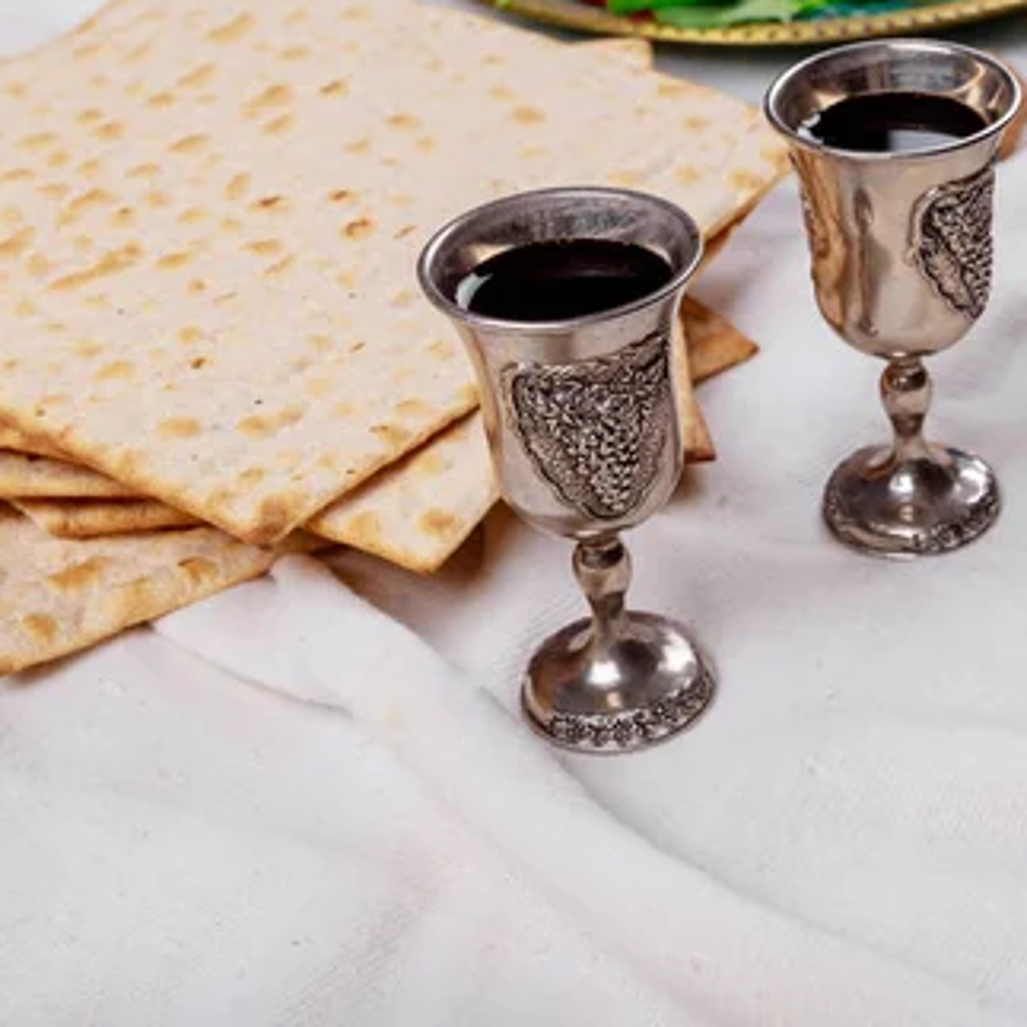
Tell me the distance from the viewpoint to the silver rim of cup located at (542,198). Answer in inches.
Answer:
I'd say 29.1 inches.
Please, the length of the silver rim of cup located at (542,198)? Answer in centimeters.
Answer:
Estimated 6.1 centimeters.
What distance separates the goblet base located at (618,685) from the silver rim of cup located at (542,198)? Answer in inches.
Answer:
Somewhere around 4.5 inches.
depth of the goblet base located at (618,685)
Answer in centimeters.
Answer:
Looks like 77.3 centimeters.
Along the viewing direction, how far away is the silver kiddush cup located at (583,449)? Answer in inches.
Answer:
28.6 inches or so.
